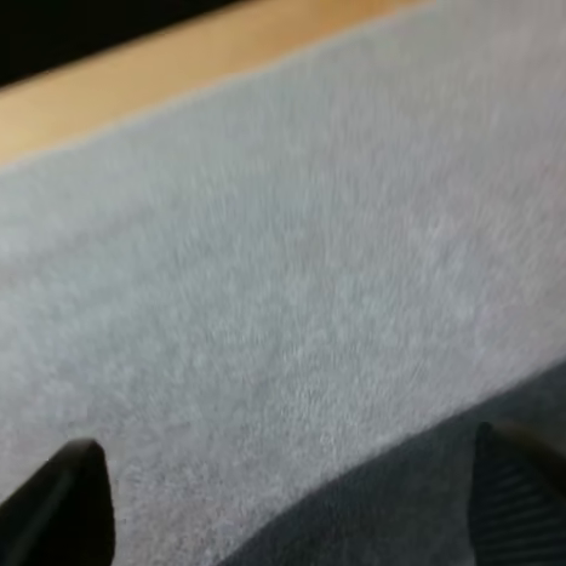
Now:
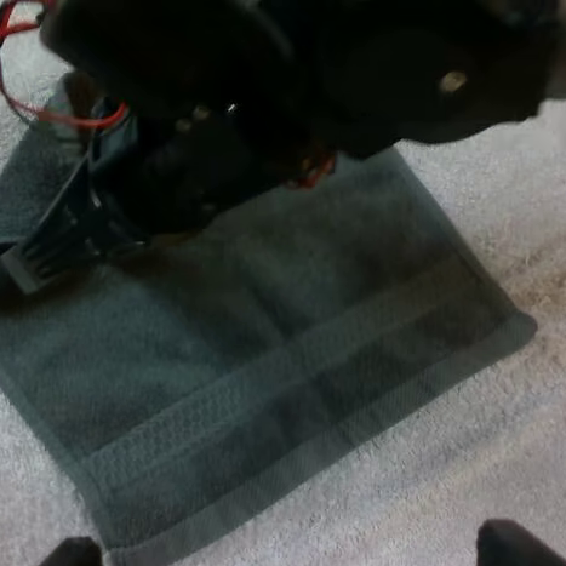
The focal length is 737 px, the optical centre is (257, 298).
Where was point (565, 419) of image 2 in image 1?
out of view
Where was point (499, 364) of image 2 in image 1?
out of view
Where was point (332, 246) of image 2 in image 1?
out of view
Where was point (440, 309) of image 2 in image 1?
out of view
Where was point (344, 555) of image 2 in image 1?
out of view
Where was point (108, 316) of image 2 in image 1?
out of view
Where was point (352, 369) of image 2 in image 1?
out of view
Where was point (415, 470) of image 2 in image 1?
out of view
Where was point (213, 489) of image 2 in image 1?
out of view
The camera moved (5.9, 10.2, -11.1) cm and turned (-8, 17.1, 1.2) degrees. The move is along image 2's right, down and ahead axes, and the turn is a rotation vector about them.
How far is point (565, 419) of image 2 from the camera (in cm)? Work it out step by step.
Same point in image 1: out of view, so can't triangulate
Depth ≈ 40.5 cm
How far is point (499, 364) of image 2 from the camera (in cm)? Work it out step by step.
Same point in image 1: out of view, so can't triangulate
Depth ≈ 41.3 cm
